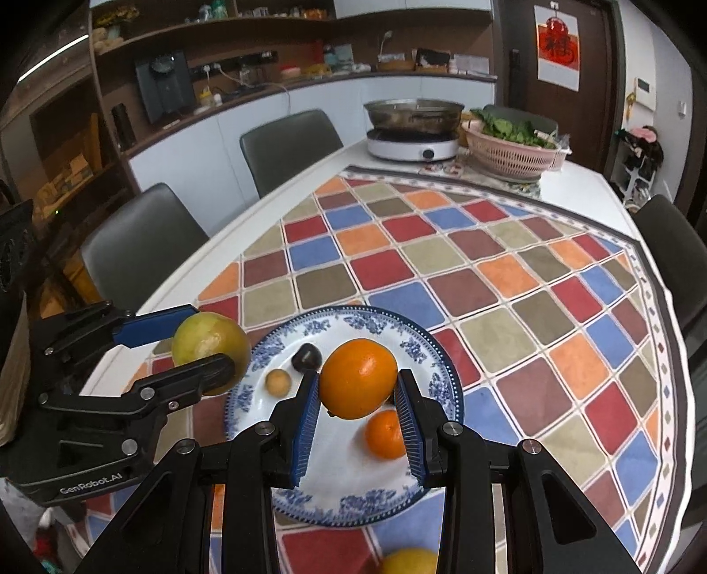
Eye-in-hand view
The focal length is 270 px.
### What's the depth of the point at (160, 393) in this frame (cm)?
Around 9.2 cm.

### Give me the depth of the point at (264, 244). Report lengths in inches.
Around 16.8 in.

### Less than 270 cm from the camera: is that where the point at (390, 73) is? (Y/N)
Y.

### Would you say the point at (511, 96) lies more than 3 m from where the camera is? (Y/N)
N.

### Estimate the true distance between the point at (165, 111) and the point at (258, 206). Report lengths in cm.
Around 97.3 cm.

